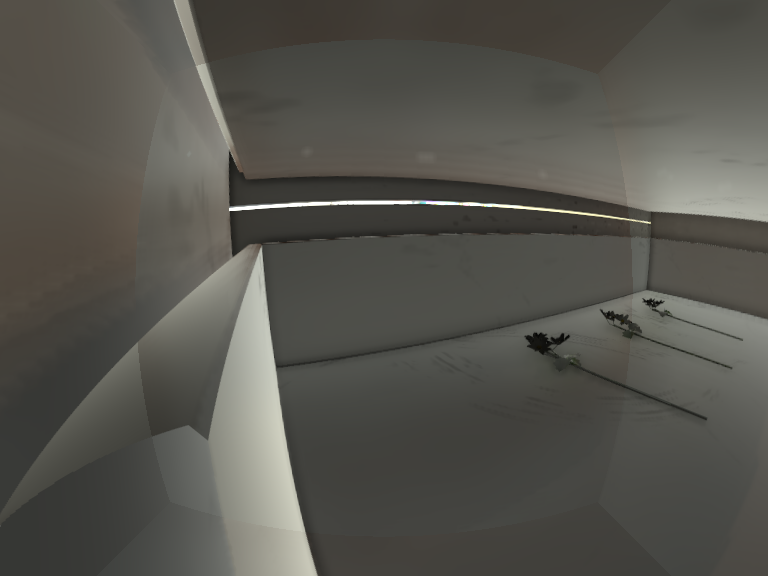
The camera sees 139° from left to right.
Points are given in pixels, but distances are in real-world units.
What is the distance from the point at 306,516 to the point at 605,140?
223 millimetres

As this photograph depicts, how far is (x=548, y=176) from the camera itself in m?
0.24

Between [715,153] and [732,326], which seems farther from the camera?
[732,326]

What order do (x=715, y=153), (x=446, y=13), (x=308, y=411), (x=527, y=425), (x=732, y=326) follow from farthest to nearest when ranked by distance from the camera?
(x=732, y=326) → (x=308, y=411) → (x=527, y=425) → (x=715, y=153) → (x=446, y=13)

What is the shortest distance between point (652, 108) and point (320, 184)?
0.24 meters

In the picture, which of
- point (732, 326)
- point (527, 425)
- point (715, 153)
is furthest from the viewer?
point (732, 326)

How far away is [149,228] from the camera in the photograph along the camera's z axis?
63 mm

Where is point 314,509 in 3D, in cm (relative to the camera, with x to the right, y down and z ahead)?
(-3.1, 9.8, 11.4)

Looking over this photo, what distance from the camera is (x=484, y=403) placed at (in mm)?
198

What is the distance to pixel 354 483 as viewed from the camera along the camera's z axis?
0.13 meters

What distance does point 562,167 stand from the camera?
7.78 inches

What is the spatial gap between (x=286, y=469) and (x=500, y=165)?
9.02 inches

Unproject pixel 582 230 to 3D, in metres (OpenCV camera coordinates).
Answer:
(0.292, -0.084, 0.397)

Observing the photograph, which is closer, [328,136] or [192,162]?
[192,162]

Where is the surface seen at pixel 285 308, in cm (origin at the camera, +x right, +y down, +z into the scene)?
(-8.3, 1.7, 25.7)

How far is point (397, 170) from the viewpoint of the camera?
0.25m

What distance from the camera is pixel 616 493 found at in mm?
98

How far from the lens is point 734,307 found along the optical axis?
309mm

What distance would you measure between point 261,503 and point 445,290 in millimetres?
294

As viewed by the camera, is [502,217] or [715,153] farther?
[502,217]

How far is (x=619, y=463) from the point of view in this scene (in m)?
0.12

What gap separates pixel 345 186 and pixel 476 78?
20.3 cm

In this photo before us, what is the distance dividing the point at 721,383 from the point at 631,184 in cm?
20.2
